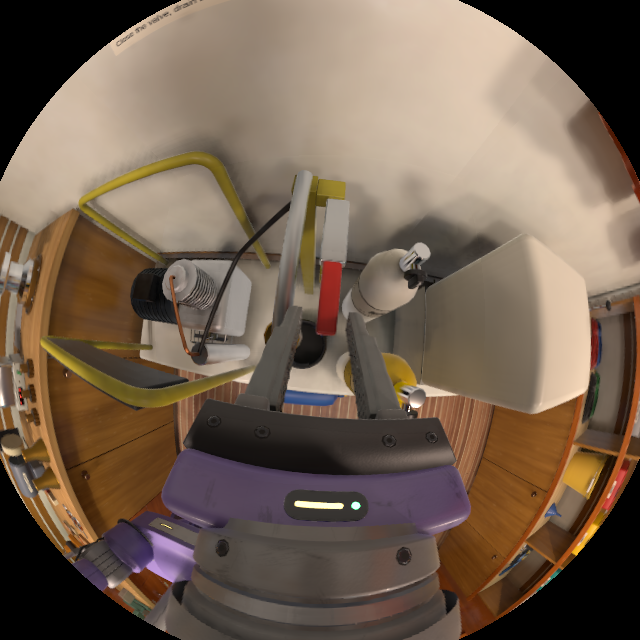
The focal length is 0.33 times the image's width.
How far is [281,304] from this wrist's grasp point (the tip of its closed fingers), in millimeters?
43

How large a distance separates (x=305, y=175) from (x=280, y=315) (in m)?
0.16

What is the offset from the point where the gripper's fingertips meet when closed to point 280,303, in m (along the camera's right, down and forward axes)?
(-0.039, -0.014, 0.017)

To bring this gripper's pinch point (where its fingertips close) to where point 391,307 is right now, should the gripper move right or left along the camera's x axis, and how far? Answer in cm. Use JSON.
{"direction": "right", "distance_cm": 13.6}

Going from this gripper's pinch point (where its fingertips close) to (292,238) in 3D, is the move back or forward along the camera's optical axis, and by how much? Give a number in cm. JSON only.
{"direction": "forward", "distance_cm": 2.1}

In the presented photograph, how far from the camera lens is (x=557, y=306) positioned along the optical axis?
0.16 metres

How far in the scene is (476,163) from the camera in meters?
0.20

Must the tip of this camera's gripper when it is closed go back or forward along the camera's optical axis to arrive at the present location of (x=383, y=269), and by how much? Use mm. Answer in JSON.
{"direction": "forward", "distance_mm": 165}

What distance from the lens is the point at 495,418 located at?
1022 mm

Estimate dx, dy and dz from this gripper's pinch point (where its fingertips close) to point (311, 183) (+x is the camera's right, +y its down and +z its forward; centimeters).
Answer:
(-1.4, -16.3, 4.8)

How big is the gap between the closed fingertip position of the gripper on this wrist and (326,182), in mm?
178

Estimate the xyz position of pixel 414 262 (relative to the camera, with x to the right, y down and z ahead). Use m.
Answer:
(0.137, -0.084, 0.276)

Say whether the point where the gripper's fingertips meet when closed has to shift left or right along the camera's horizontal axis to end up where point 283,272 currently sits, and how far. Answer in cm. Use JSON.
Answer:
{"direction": "left", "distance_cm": 3.7}

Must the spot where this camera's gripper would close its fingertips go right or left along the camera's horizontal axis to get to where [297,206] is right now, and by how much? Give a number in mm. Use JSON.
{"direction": "left", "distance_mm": 26}

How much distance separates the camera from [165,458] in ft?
2.62

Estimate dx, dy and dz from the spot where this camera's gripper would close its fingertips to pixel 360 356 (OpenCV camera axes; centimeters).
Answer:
(1.8, 2.1, -5.8)

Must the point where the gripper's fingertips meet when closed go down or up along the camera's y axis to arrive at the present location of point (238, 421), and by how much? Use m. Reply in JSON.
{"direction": "down", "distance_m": 0.031}

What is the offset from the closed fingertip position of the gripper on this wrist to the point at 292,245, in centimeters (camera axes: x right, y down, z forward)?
(-3.0, -6.9, 2.0)
